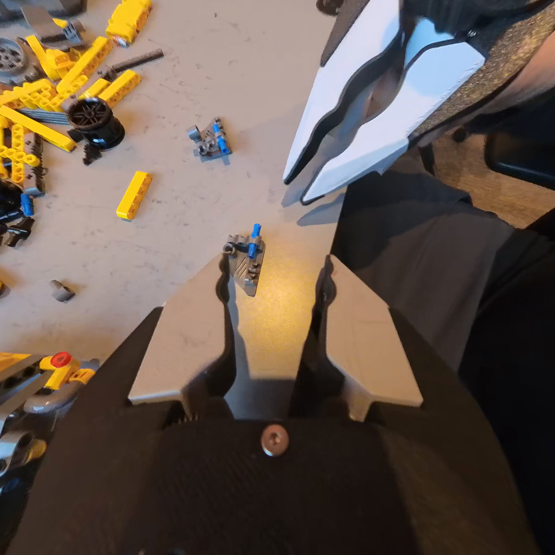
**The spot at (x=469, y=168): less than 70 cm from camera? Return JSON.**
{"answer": false}

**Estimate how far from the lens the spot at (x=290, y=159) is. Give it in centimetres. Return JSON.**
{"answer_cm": 15.1}

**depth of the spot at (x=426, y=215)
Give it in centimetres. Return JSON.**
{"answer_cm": 26.6}

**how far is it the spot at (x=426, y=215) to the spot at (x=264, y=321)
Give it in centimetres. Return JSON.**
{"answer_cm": 23.3}

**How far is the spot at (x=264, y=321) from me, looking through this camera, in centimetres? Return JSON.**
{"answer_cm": 15.5}

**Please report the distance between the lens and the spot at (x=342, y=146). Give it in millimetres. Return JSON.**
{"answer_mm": 193}

